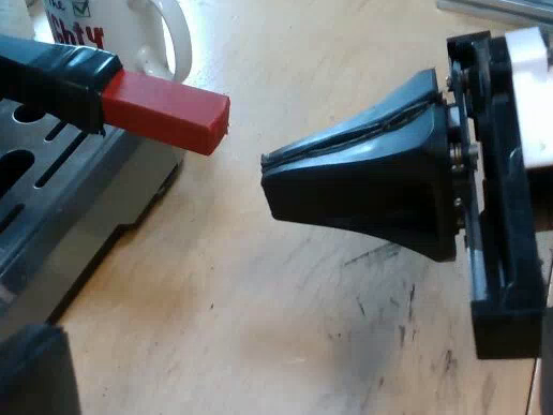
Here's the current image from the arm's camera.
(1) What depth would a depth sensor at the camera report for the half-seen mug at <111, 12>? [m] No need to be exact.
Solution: 0.45 meters
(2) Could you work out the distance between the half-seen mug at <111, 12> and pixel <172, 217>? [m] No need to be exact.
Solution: 0.15 meters
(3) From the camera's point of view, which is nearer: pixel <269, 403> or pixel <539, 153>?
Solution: pixel <539, 153>
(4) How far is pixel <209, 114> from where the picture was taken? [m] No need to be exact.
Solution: 0.25 meters
